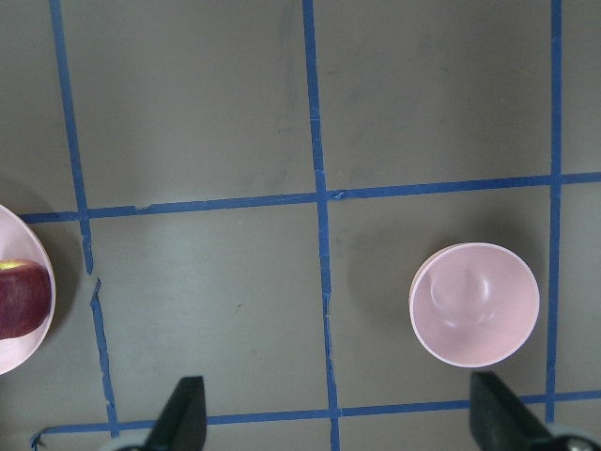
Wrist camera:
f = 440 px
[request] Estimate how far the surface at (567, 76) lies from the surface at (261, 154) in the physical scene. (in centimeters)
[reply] 30.4 cm
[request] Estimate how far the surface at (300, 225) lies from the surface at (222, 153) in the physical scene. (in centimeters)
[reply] 10.4 cm
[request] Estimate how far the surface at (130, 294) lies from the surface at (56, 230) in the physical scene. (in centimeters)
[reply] 9.7 cm
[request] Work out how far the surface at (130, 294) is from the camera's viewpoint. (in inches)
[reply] 17.7 in
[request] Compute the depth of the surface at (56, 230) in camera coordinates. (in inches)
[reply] 17.3 in
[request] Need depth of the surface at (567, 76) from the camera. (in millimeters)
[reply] 417 mm
